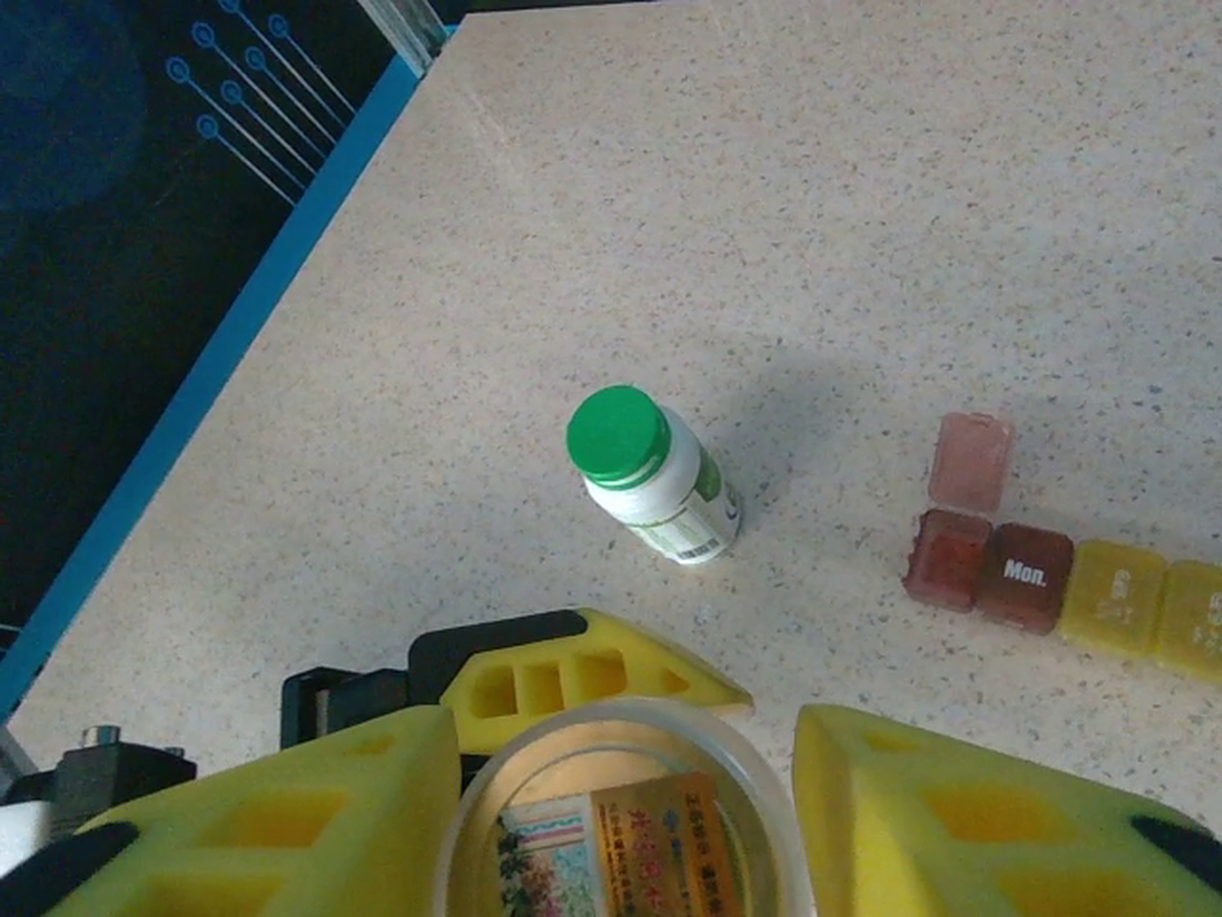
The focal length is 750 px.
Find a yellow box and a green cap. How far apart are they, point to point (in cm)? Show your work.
Yellow box: at (1110, 612), depth ≈ 27.0 cm
Green cap: at (617, 428), depth ≈ 29.2 cm
Difference in the image plane ≈ 19.2 cm
Depth difference = 29.2 − 27.0 = 2.2 cm
Total distance = √(difference in the image plane² + depth difference²) = √(19.2² + 2.2²) = 19.3 cm
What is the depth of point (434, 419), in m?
0.489
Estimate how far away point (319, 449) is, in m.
0.524
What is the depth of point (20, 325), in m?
0.545
